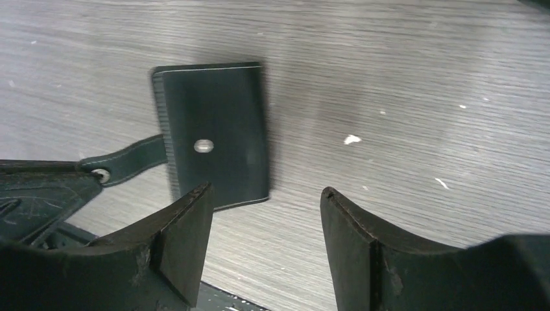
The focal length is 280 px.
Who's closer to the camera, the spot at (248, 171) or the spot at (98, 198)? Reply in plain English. It's the spot at (248, 171).
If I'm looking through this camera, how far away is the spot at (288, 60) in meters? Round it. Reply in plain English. 0.19 m or so.
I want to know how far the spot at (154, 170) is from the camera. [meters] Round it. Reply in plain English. Estimated at 0.27 m.
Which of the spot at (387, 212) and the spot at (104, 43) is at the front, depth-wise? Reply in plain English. Pretty sure it's the spot at (387, 212).
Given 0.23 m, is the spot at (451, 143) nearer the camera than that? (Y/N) Y
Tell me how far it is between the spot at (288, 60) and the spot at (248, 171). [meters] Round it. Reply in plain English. Around 0.08 m, point to point.
